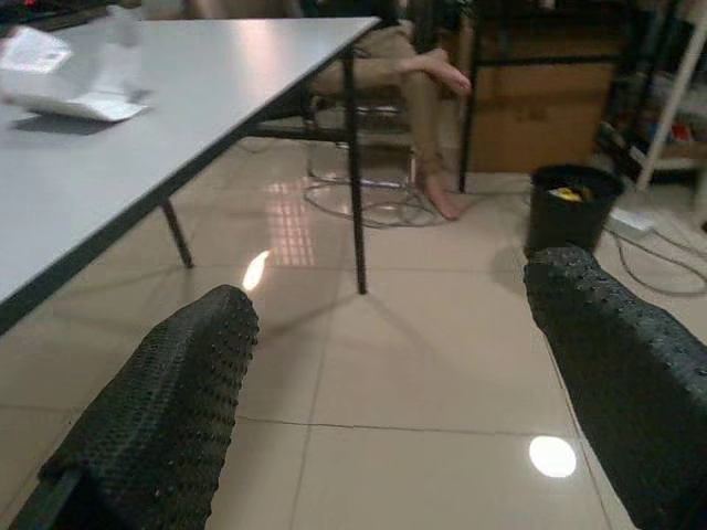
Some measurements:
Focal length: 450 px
For this image, determine the depth of point (x=336, y=285). I need it in m. -> 1.27 m.
Next: point (x=441, y=74) or point (x=344, y=301), which is closer to the camera? -> Point (x=344, y=301).
Find the distance between point (x=199, y=497) and point (x=21, y=137). I need it in m. -> 0.47 m.
Can you tell how far point (x=261, y=427) is from the camera? I need it in m. -> 0.90 m.
please estimate depth for point (x=21, y=137)
I need it in m. -> 0.41 m.
Calculate the distance from point (x=665, y=255) to point (x=336, y=285). I need it in m. -> 0.98 m.
Determine whether point (x=665, y=255) is positioned farther from the camera than point (x=199, y=497). Write 1 for yes and 0 for no. -> 1
